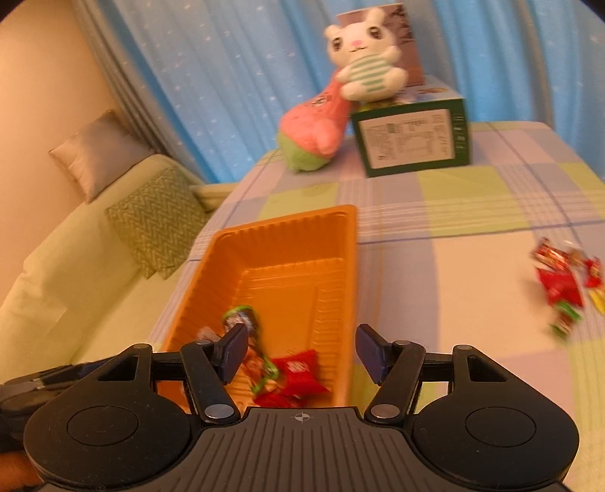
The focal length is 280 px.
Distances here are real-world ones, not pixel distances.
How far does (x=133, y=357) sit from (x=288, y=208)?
45.4cm

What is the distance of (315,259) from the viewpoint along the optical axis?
0.389 metres

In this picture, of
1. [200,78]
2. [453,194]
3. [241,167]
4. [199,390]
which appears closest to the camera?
[199,390]

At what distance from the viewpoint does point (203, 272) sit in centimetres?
36.1

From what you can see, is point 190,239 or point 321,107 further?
point 190,239

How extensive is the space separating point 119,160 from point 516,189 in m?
1.502

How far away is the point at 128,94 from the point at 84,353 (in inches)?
51.01

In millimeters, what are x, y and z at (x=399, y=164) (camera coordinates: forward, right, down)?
(460, 172, -172)

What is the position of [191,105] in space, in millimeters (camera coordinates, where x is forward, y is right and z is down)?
(1071, -495, -707)

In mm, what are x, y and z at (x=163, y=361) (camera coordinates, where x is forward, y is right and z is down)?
(83, -46, 33)

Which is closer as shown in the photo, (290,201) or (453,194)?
(453,194)

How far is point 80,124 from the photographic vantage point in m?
1.053

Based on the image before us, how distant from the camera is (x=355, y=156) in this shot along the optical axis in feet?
1.872

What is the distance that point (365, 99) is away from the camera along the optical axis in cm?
41.6

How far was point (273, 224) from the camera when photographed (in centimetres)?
37.7

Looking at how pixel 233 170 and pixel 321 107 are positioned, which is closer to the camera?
pixel 321 107

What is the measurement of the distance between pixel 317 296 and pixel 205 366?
0.896 ft

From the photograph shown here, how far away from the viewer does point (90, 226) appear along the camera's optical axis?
0.991 metres

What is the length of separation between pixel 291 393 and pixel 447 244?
0.257 metres

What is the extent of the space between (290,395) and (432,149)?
43.1 cm

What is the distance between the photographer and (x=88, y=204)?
1018 mm

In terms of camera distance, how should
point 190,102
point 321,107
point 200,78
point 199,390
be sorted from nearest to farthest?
point 199,390 < point 321,107 < point 200,78 < point 190,102

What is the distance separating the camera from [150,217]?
1.068 metres
